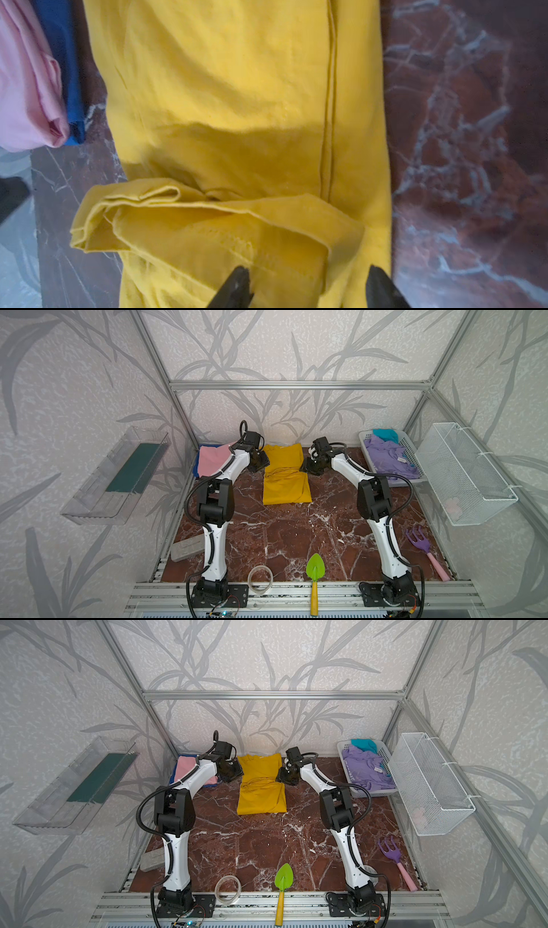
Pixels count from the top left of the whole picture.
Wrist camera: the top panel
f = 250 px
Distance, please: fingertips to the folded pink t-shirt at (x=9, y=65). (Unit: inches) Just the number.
14.7

